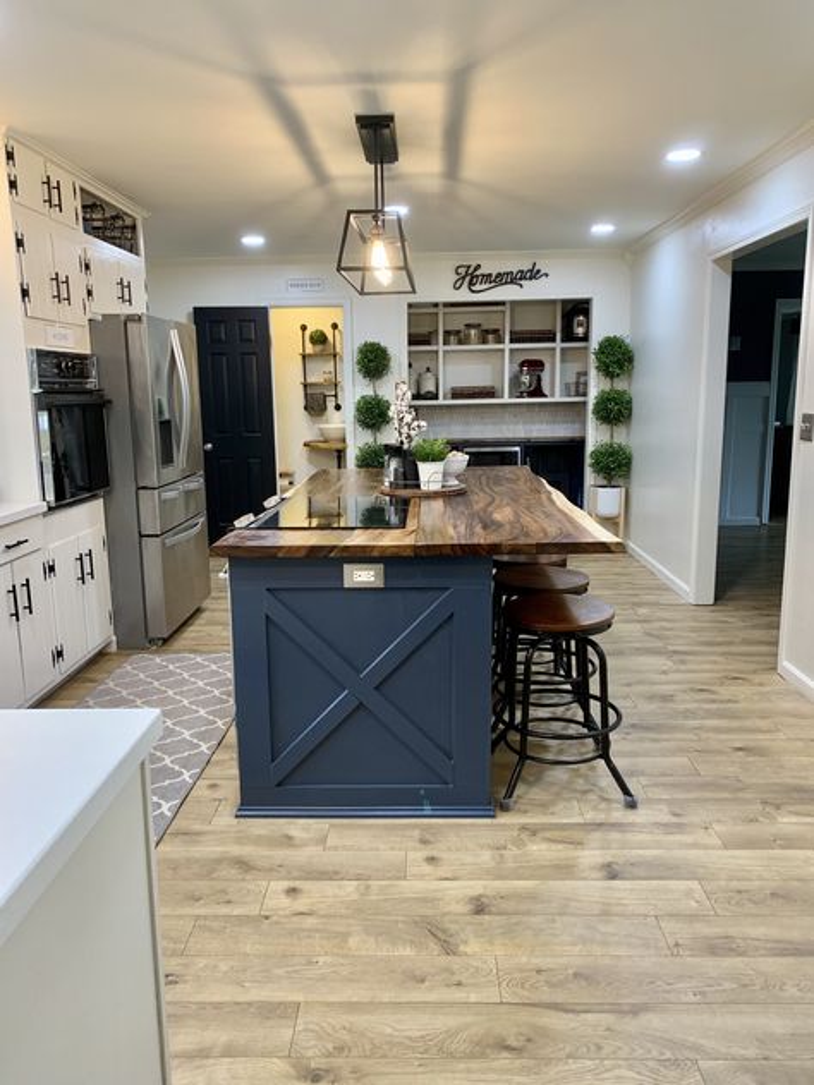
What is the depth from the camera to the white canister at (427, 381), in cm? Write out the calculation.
Opposite edges: (428, 366), (427, 400)
True size across the line of sight ≈ 32.0 cm
Apparent size = √((428 - 427)² + (400 - 366)²) = 34 px
Focal length ≈ 790 px
Depth = focal length · true size / apparent size = 790 · 32.0 / 34 = 743.5 cm
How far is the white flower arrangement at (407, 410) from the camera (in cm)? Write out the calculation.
Opposite edges: (402, 380), (411, 448)
True size across the line of sight ≈ 32.7 cm
Apparent size = √((411 - 402)² + (448 - 380)²) = 69 px
Depth = focal length · true size / apparent size = 790 · 32.7 / 69 = 374.4 cm
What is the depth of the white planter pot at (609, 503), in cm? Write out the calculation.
Opposite edges: (609, 486), (609, 520)
True size across the line of sight ≈ 30.0 cm
Apparent size = 520 - 486 = 34 px
Depth = focal length · true size / apparent size = 790 · 30.0 / 34 = 697.1 cm
